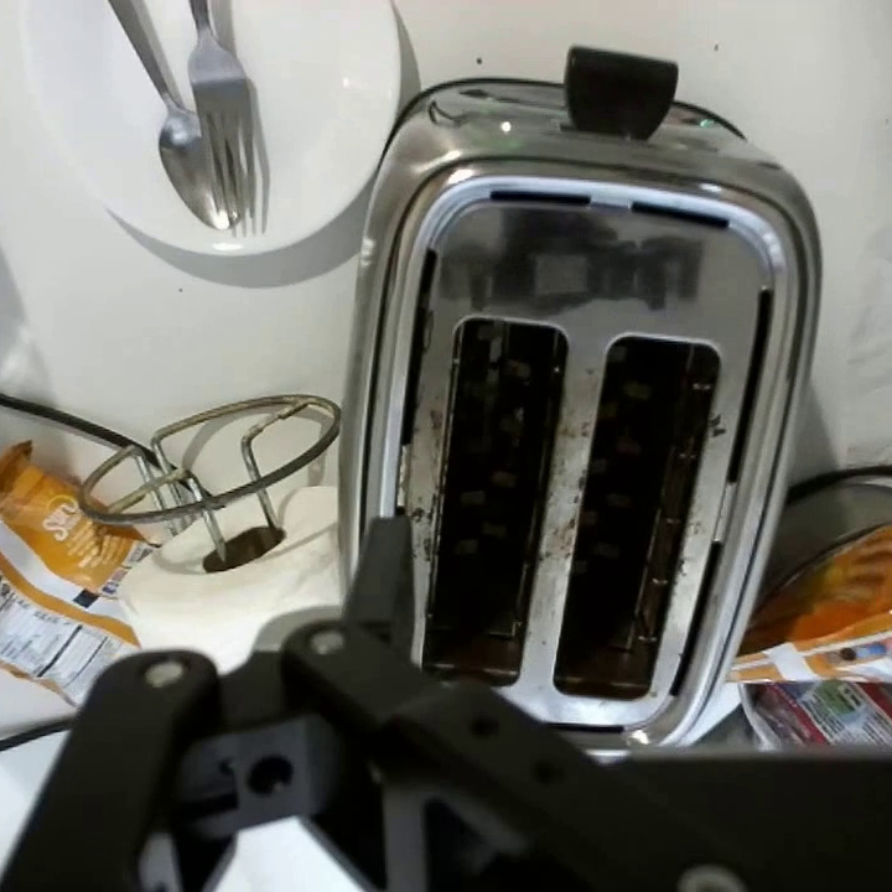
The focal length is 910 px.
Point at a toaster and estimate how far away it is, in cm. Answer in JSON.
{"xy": [592, 255], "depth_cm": 27.3}
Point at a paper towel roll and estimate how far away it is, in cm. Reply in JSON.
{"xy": [201, 611], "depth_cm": 41.3}
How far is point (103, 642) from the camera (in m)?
0.51
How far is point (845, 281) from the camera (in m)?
0.45
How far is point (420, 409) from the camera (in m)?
0.29
